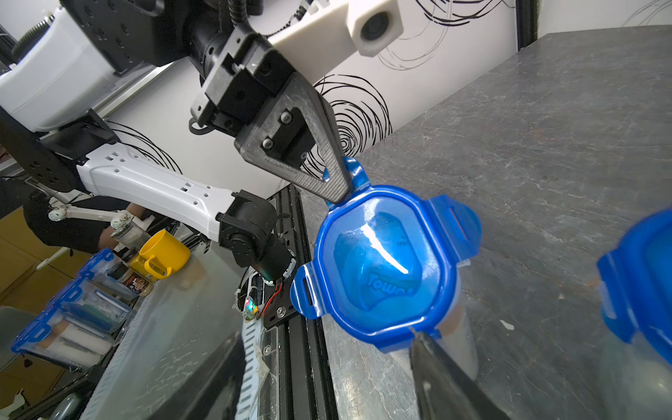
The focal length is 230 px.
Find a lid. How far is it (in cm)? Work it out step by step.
Pixel: (379, 277)
Edge pixels: (355, 336), (415, 196)
Size in the image = sqrt((415 - 355)^2 + (336 - 196)^2) = 152 px
True size: about 7.6 cm
Depth = focal length * true size / size in the image = 230 * 7.6 / 152 = 11.5 cm
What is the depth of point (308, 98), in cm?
14.8
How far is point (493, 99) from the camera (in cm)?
48.7
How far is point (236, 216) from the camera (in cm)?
34.2
